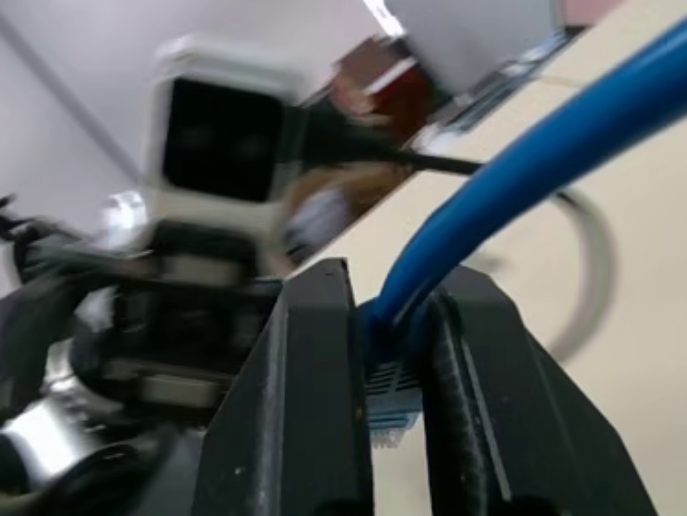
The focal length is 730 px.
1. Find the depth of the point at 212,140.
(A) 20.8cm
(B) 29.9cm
A
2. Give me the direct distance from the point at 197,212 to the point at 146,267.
2.6cm
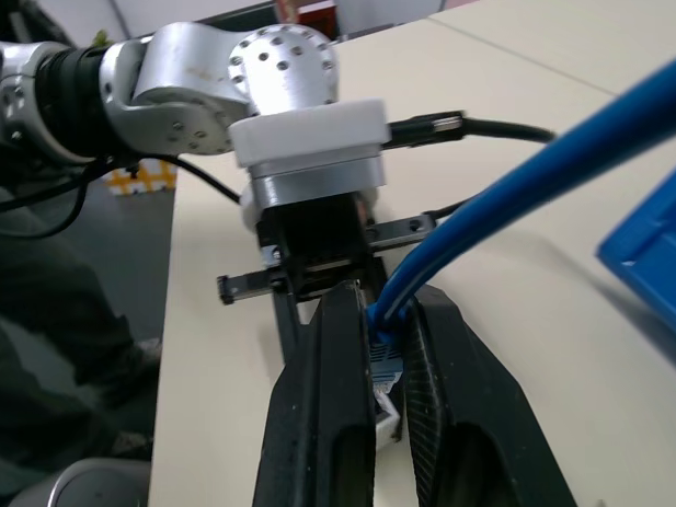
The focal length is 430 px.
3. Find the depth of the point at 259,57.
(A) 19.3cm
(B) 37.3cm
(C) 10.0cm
A
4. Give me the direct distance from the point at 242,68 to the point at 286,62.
2.1cm
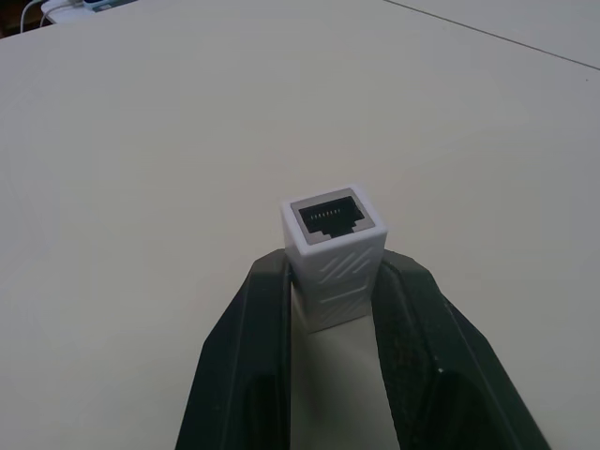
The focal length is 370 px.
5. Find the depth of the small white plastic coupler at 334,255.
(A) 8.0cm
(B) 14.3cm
A
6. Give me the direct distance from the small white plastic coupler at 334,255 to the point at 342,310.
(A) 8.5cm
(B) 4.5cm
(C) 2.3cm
C
